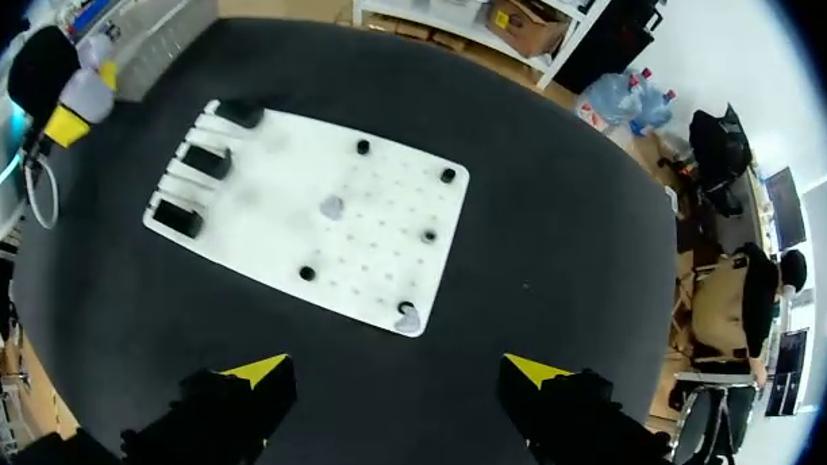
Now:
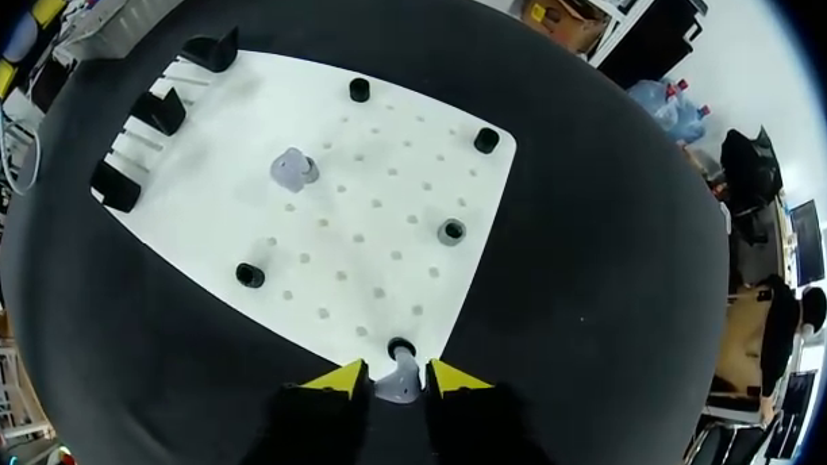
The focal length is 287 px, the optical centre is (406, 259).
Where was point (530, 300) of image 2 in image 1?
[484, 275]
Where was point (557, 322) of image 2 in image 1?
[505, 288]
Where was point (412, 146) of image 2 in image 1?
[400, 184]
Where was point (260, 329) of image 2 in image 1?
[314, 307]
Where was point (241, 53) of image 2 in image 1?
[266, 112]
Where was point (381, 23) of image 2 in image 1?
[368, 83]
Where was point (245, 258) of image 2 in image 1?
[303, 263]
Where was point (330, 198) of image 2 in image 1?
[353, 221]
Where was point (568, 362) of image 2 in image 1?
[517, 315]
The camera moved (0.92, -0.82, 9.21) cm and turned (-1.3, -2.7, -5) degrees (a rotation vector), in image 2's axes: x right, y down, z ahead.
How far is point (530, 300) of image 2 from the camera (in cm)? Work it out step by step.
In image 1: (484, 275)
Lens distortion: too large to triangulate
Depth by eye ≈ 14.8 cm
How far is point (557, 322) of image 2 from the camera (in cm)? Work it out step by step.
In image 1: (505, 288)
Lens distortion: too large to triangulate
Depth by eye ≈ 14.8 cm
